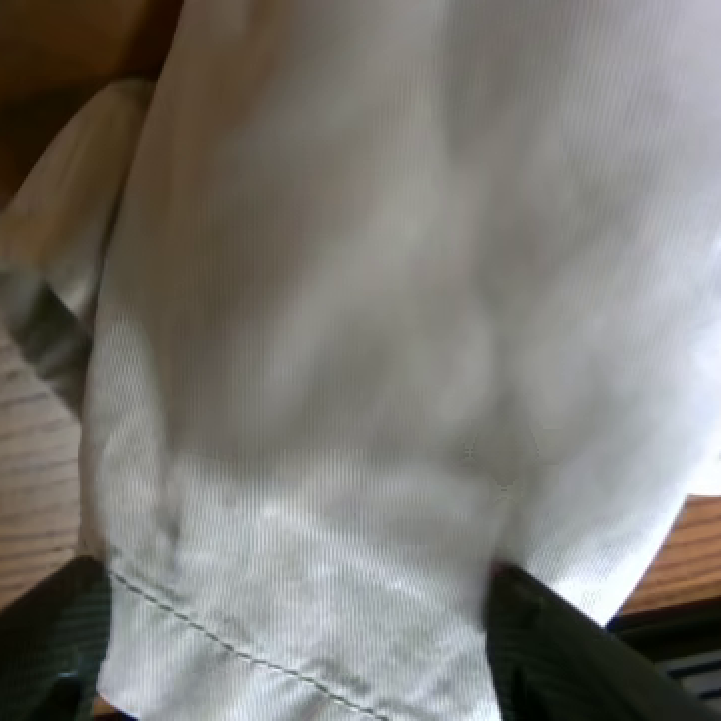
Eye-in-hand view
<question>Based on the wrist camera, what up or down move of the end effector aligns it with the cloth at 495,269?</question>
<answer>Should be 47 millimetres up.</answer>
<question>19 millimetres forward along the gripper axis — would that still leave it short of the cloth at 495,269? (Y/N)</question>
<answer>N</answer>
<question>How far laterally do the gripper fingers have to travel to be aligned with the cloth at 495,269?</question>
<answer>Close to 25 millimetres to the right.</answer>
